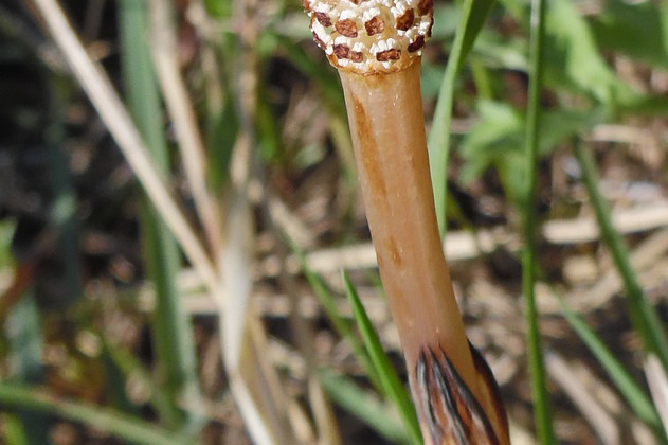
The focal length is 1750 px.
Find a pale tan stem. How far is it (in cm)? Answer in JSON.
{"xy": [404, 212], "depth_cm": 10.5}
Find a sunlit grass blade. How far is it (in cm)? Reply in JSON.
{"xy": [152, 134], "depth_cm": 19.6}
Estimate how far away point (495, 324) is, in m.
0.192
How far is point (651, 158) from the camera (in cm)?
20.4
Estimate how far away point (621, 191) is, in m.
0.203
